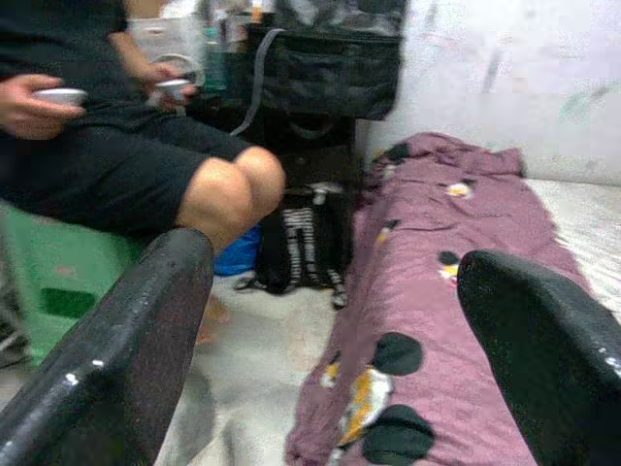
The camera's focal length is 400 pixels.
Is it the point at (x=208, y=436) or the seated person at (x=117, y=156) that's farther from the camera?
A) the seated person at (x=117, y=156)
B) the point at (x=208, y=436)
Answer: B
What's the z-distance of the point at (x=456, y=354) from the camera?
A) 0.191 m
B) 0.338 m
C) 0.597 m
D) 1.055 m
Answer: C
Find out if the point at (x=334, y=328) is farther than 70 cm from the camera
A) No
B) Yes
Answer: B
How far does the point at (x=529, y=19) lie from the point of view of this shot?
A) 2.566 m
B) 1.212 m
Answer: B
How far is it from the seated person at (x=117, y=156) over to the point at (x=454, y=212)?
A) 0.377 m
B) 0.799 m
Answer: B
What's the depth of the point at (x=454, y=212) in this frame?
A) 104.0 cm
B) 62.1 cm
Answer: A
